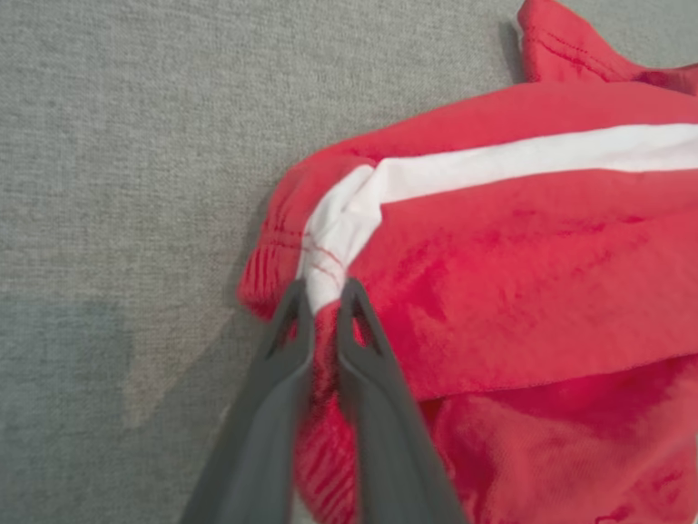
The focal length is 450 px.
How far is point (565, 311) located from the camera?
14.4 cm

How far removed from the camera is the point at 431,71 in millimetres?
173

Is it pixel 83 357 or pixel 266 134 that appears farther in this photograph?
pixel 266 134

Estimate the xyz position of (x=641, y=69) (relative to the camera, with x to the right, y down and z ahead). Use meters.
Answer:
(0.145, -0.096, 0.230)

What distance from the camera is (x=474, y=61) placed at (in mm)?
186

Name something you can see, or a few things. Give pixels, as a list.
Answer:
- waistband [274, 254]

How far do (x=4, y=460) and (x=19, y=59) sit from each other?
10.0 centimetres

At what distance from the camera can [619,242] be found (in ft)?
0.524

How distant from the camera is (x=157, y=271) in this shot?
11.6 cm

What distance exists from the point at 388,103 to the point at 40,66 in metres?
0.108

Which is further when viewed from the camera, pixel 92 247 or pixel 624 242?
pixel 624 242

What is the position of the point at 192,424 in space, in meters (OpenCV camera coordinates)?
(-0.042, 0.044, 0.116)

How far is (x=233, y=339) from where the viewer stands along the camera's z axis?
123 millimetres

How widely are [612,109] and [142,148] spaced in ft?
0.533

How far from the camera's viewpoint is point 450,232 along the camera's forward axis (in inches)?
5.30

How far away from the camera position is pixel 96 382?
10.6 centimetres

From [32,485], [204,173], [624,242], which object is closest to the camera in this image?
[32,485]

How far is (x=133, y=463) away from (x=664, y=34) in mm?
354
